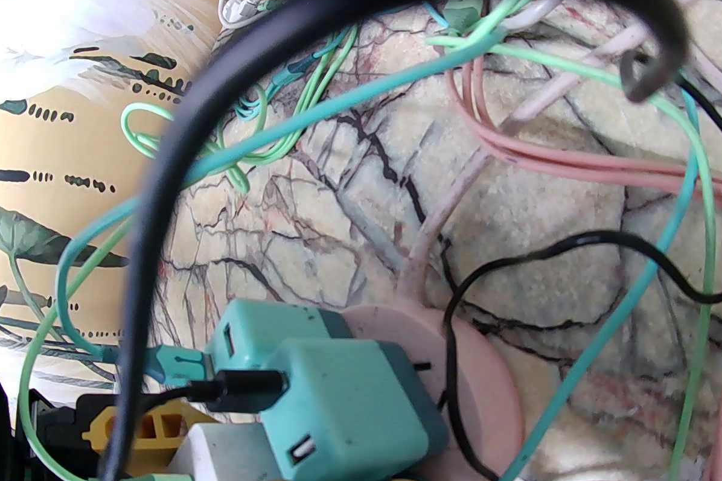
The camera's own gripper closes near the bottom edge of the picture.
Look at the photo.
Input: Must the end effector translate rightward to align with the teal plug near (250, 331)?
a) Yes
b) No
Output: b
Input: What's the horizontal offset of the round pink socket from the tool tip in this view?
a) 4.3 cm right
b) 4.3 cm left
Output: a
Input: how much further forward from the jaw tips to the round pink socket
a) 5.3 cm
b) 10.8 cm
c) 1.3 cm
d) 2.6 cm
Output: d
